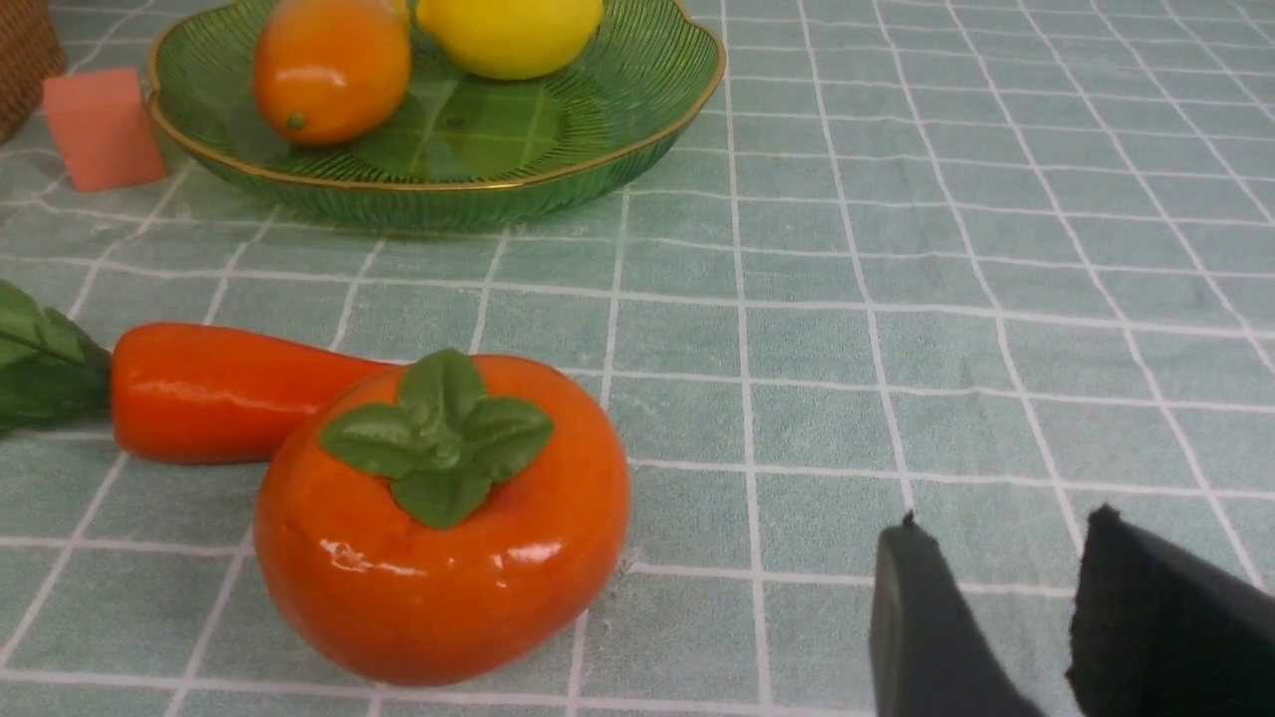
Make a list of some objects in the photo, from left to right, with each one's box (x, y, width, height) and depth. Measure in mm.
- orange carrot: [0, 282, 393, 182], 256 mm
- pink block: [43, 69, 124, 123], 367 mm
- green glass plate: [148, 0, 577, 232], 418 mm
- orange persimmon: [252, 0, 160, 145], 376 mm
- orange persimmon: [255, 350, 375, 336], 195 mm

